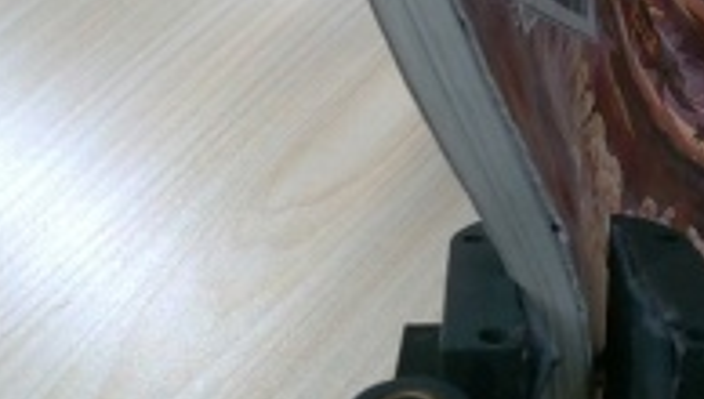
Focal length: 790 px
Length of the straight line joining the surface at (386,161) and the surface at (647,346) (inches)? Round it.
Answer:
6 in or so.
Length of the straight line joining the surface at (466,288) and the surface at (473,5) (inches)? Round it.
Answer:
1 in or so.
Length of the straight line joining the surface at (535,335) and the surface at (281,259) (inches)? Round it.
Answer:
6 in or so.
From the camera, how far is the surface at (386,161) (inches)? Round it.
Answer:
9 in.
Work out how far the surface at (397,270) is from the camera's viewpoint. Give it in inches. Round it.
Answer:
8 in, roughly.
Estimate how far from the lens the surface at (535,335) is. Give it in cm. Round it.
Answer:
The surface at (535,335) sits about 8 cm away.
